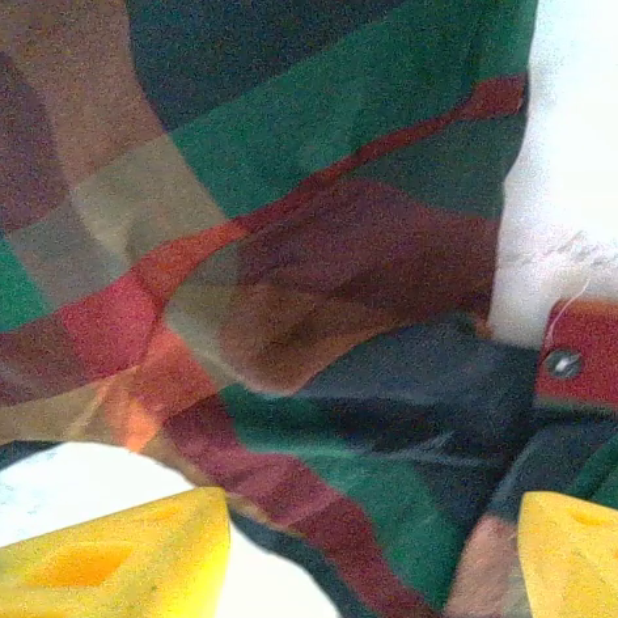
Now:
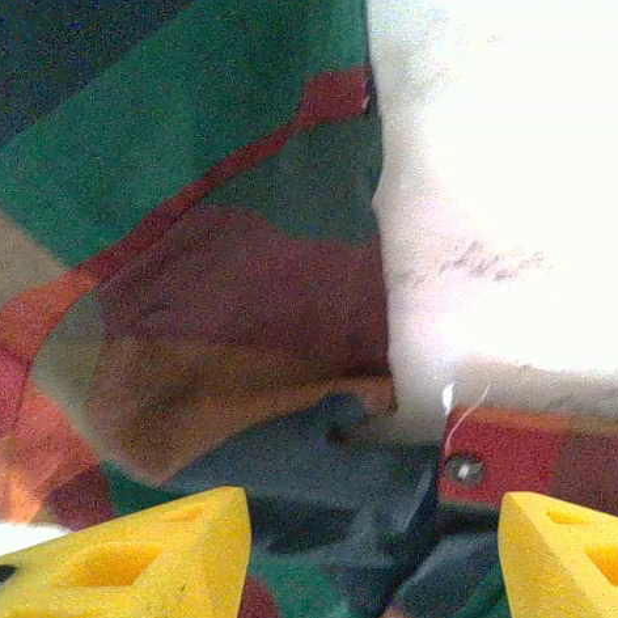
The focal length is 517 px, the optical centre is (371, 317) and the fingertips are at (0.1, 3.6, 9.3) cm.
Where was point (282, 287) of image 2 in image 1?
[406, 248]
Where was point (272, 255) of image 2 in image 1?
[403, 222]
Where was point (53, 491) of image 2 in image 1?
[172, 416]
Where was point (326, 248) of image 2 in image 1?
[454, 218]
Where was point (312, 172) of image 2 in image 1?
[455, 156]
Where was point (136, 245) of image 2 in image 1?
[290, 204]
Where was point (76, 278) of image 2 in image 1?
[229, 228]
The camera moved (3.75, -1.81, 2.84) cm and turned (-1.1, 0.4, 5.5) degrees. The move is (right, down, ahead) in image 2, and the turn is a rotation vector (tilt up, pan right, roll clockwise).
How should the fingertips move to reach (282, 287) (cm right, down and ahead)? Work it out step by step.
Match in image 1: (406, 248)
Lens distortion: small
Corrected for the turn = (406, 248) rotated by (1.1, -0.4, -5.5) degrees = (395, 235)
Shift in x = 395 - 282 = 113 px
Pixels from centre = 395 - 371 = 24 px
Depth = (focal length · move right - pixels from centre · move ahead) / shift = (517 · 3.75 - 24 · 2.84) / 113 = (1938.75 - 68.16) / 113 = 1870.59 / 113 = 16.6 cm
Right of the camera = (x - centre x) · depth / focal length = (282 - 371) · 16.6 / 517 = -2.9 cm
Down from the camera = (y - centre y) · depth / focal length = (287 - 317) · 16.6 / 517 = -1.0 cm
Offset = (right, down, depth) - fingertips = (-2.9, -1.0, 16.6) - (0.1, 3.6, 9.3) = (-3.0, -4.6, 7.3) cm
Between the fingers? no
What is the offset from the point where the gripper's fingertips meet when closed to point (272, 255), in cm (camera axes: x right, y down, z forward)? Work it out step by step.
Match in image 1: (403, 222)
Lens distortion: small
Corrected for the turn = (403, 222) rotated by (1.1, -0.4, -5.5) degrees = (390, 209)
Shift in x = 390 - 272 = 118 px
Pixels from centre = 390 - 371 = 19 px
Depth = (focal length · move right - pixels from centre · move ahead) / shift = (517 · 3.75 - 19 · 2.84) / 118 = (1938.75 - 53.96) / 118 = 1884.79 / 118 = 16.0 cm
Right of the camera = (x - centre x) · depth / focal length = (272 - 371) · 16.0 / 517 = -3.1 cm
Down from the camera = (y - centre y) · depth / focal length = (255 - 317) · 16.0 / 517 = -1.9 cm
Offset = (right, down, depth) - fingertips = (-3.1, -1.9, 16.0) - (0.1, 3.6, 9.3) = (-3.2, -5.5, 6.7) cm
Between the fingers? no
